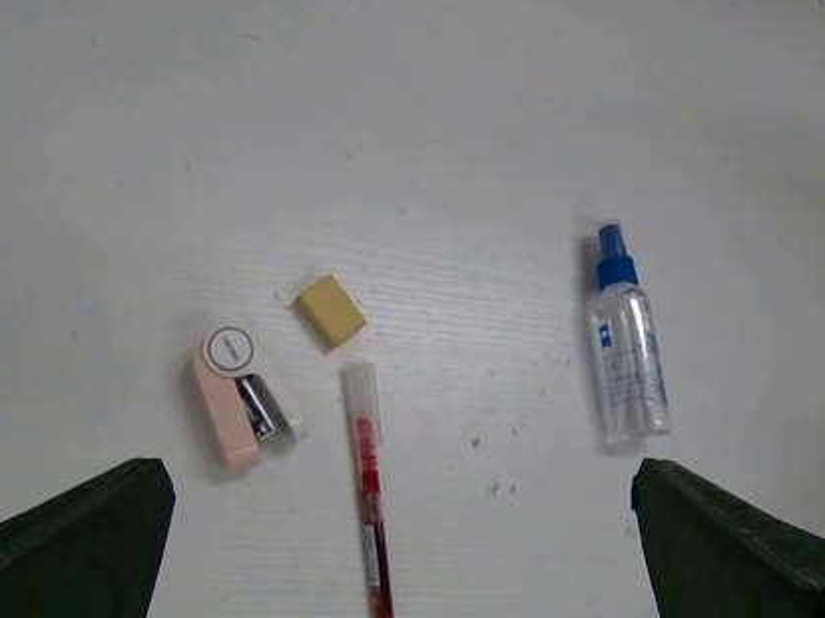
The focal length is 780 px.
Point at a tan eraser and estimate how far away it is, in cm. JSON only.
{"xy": [329, 313], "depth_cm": 39.5}
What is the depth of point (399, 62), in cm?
45.3
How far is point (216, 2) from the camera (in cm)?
41.8
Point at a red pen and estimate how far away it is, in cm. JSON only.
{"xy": [367, 529], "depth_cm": 38.8}
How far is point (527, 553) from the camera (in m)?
0.421
